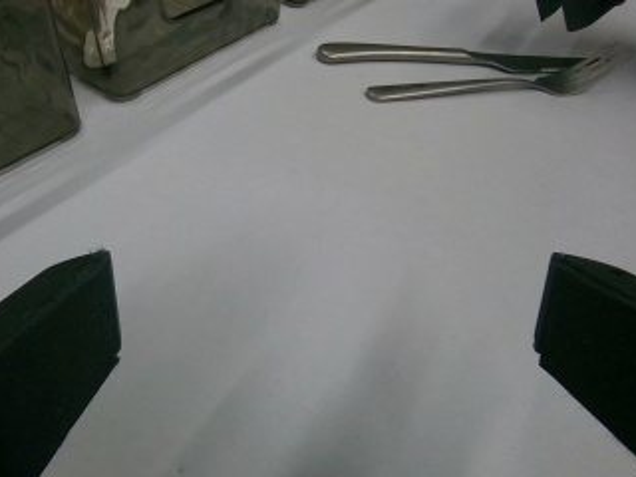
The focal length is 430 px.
depth from camera for point (313, 72)
A rough figure will do. Tell me briefly.
=> Close to 27 centimeters.
Answer this for the image: point (324, 175) closer to the camera than point (277, 313)?
=> No
As seen in the photo, which lies farther from the camera: point (299, 438) or point (619, 366)? Tell me briefly.
=> My answer is point (299, 438).
What's the distance to point (114, 201) from the camera position? A rough figure will do. Tell me briefly.
=> The camera is 17 centimeters from point (114, 201).
